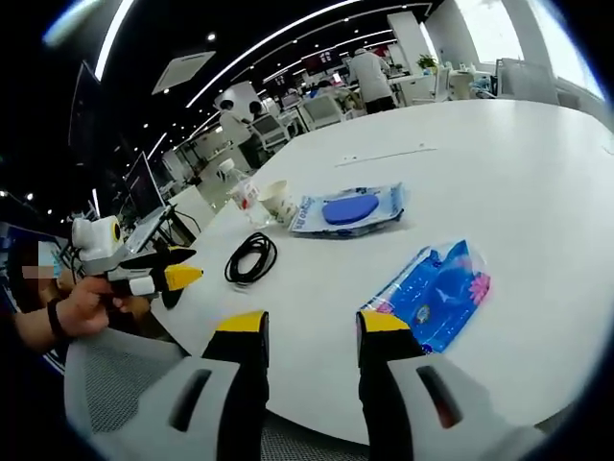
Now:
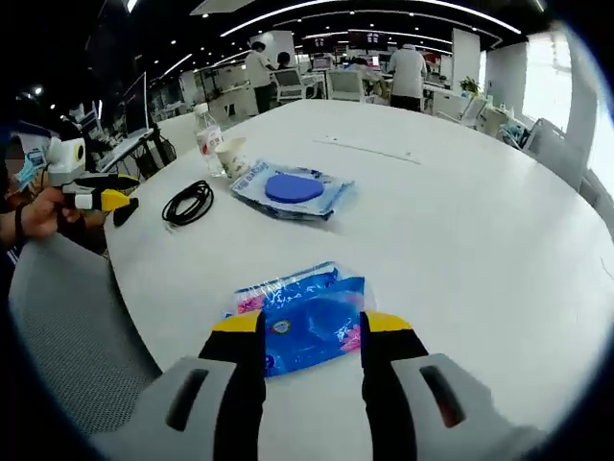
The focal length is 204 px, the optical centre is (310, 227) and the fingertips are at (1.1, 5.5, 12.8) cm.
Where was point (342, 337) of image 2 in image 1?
[468, 295]
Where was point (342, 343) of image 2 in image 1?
[472, 298]
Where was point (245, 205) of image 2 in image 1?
[311, 239]
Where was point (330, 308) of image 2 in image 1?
[452, 277]
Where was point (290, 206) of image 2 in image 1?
[360, 222]
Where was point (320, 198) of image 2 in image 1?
[380, 206]
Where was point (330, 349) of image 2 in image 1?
[467, 308]
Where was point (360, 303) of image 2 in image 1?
[469, 263]
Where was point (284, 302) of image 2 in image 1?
[412, 293]
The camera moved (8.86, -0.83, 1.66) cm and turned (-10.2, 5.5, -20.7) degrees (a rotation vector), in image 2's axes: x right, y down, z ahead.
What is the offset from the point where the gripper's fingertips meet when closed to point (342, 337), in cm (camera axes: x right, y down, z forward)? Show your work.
Match in image 1: (468, 295)
Lens distortion: too large to triangulate
Depth ≈ 16.2 cm
Right of the camera ≈ 2.9 cm
Down from the camera ≈ 9.9 cm
Offset = (right, down, depth) − fingertips = (2.9, 9.9, 16.2) − (1.1, 5.5, 12.8) = (1.8, 4.4, 3.4) cm
Between the fingers? no
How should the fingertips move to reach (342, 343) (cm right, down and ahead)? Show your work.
Match in image 1: (472, 298)
Lens distortion: too large to triangulate
Depth ≈ 16.0 cm
Right of the camera ≈ 2.9 cm
Down from the camera ≈ 10.4 cm
Offset = (right, down, depth) − fingertips = (2.9, 10.4, 16.0) − (1.1, 5.5, 12.8) = (1.8, 4.9, 3.2) cm
Between the fingers? no
